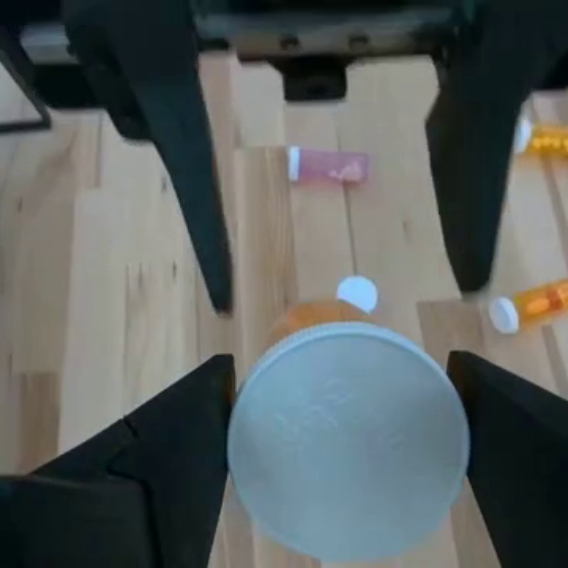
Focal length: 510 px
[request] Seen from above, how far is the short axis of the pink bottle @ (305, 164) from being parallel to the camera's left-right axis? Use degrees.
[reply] 87
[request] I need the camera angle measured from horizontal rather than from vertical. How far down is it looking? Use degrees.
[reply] 69
